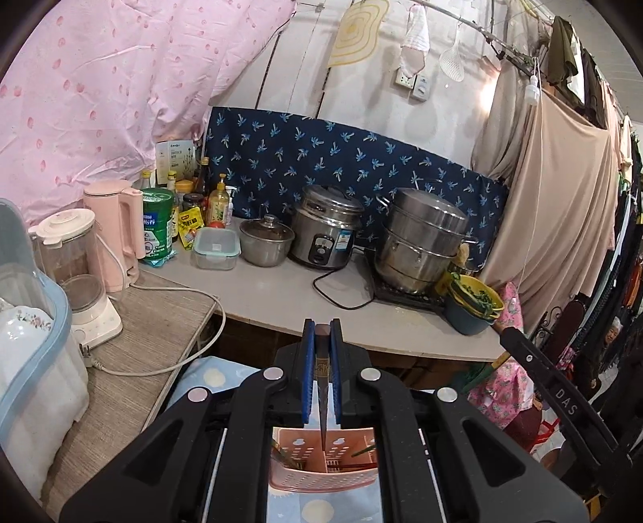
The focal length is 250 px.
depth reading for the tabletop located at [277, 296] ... 692 mm
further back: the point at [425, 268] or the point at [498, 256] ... the point at [498, 256]
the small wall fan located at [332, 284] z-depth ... small wall fan not visible
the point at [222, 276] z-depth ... 692 mm
